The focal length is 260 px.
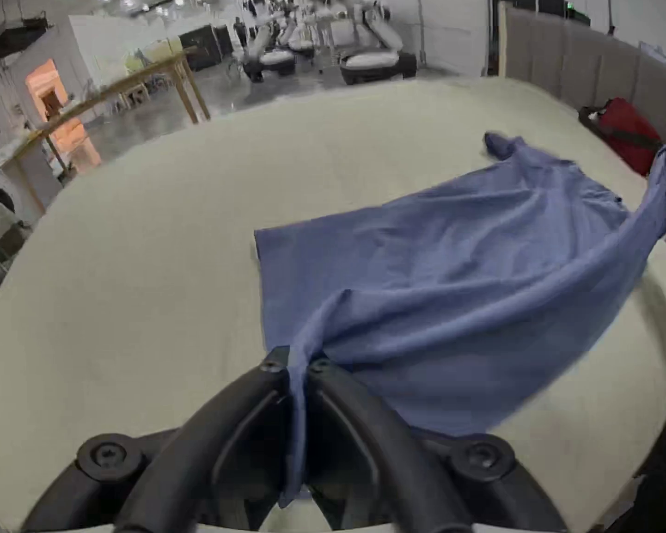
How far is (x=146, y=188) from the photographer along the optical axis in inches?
19.69

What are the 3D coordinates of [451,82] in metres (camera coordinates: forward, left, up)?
(0.789, -0.490, 0.679)

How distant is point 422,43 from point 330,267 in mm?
3545

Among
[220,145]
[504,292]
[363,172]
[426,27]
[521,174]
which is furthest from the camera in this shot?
[426,27]

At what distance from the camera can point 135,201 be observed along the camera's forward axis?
1.537 feet

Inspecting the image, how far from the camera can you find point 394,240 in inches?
11.97

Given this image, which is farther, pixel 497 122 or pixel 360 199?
pixel 497 122

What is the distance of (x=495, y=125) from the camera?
20.73 inches

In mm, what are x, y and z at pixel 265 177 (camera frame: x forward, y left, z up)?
(452, 121, 164)

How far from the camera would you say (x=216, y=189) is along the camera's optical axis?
448 millimetres

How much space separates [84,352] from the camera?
0.242m

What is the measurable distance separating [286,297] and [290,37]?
16.232 feet

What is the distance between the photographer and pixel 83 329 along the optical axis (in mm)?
267

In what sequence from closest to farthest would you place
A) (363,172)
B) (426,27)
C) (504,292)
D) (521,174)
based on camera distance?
(504,292) → (521,174) → (363,172) → (426,27)

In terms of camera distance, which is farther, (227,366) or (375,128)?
(375,128)

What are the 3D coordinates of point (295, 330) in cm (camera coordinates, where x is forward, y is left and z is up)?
(25.4, 3.6, -6.4)

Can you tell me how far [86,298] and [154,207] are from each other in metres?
0.234

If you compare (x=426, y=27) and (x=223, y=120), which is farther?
(x=426, y=27)

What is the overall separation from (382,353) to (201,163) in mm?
578

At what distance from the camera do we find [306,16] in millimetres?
2759

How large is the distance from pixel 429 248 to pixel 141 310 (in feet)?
1.169

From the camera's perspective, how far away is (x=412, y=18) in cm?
214.7

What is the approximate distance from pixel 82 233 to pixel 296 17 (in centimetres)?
470.2
